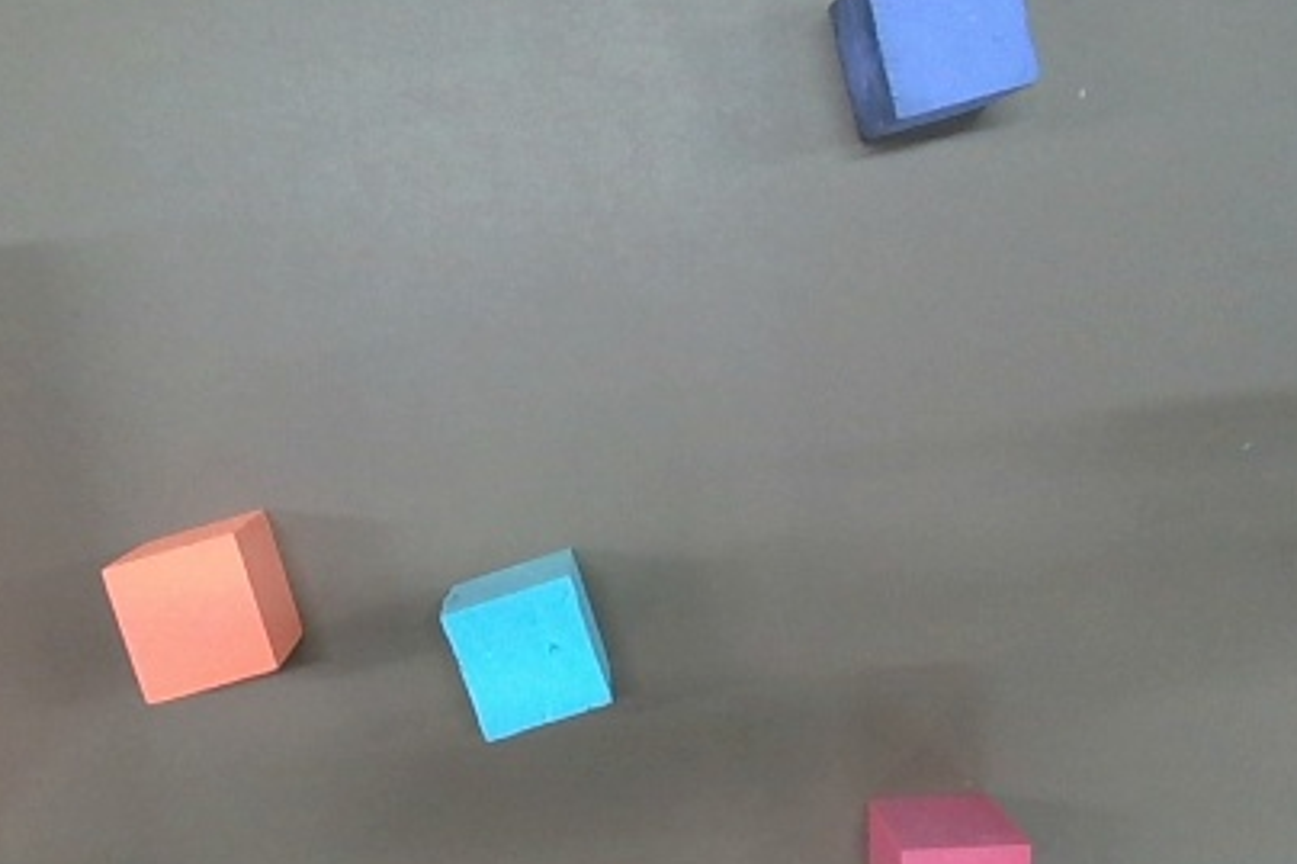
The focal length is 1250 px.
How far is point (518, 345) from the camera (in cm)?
56.1
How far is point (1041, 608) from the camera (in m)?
0.584
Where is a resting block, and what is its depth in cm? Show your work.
Pixel: (932, 30)
Endpoints: (842, 62), (1024, 9)
Apparent size = sqrt((1024 - 842)^2 + (62 - 9)^2) = 190 px
True size ≈ 7.4 cm
Depth = focal length * true size / apparent size = 1250 * 7.4 / 190 = 48.7 cm
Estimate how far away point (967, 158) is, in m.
0.547
